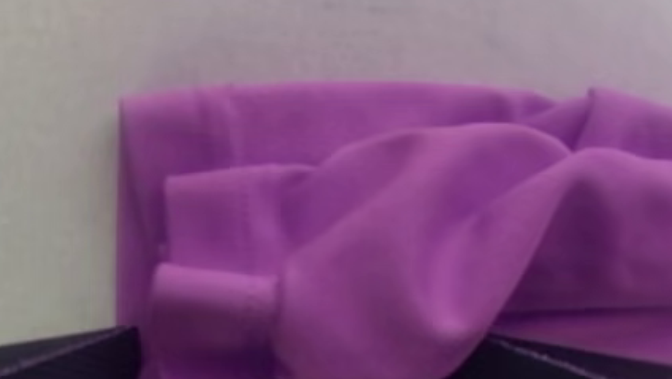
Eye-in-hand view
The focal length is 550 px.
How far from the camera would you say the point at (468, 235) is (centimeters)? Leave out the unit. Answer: 10
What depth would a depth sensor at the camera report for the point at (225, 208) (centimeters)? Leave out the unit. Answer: 10
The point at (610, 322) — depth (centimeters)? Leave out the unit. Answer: 12
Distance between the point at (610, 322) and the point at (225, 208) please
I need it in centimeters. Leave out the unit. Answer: 9
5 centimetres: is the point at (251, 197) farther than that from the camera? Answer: Yes
